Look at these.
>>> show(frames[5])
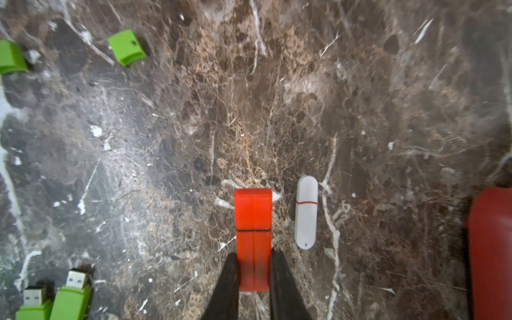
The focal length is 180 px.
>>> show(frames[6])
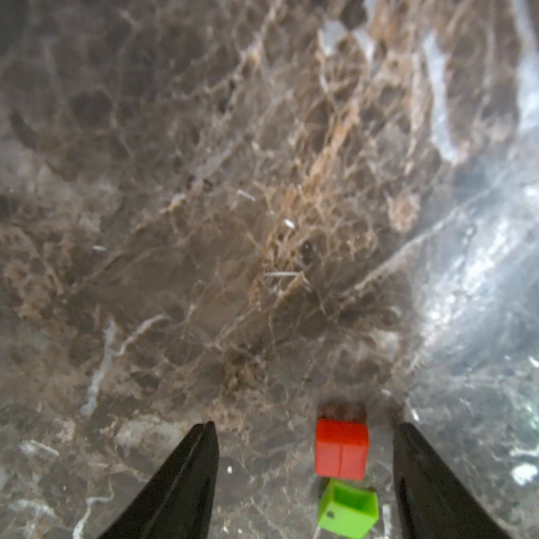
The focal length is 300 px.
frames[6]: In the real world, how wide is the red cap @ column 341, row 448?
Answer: 1.6 cm
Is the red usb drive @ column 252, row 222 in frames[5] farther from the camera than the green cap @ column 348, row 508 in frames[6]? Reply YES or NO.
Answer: NO
